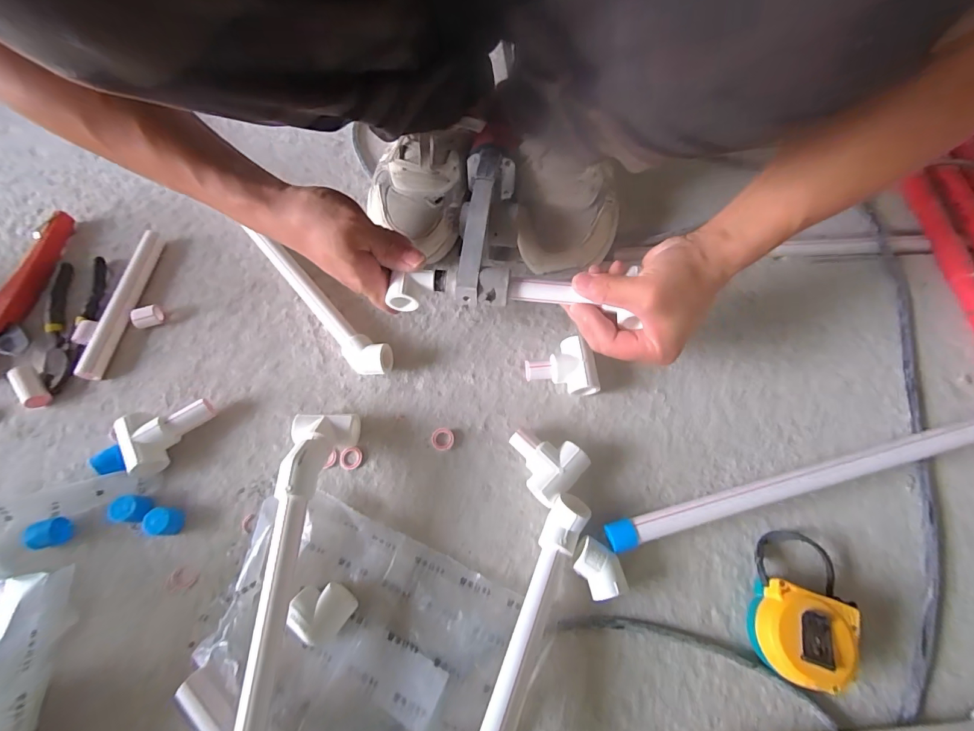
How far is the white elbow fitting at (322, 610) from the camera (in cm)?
33.1
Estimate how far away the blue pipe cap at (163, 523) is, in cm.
36.3
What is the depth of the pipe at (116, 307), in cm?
45.7
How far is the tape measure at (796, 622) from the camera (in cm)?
32.4
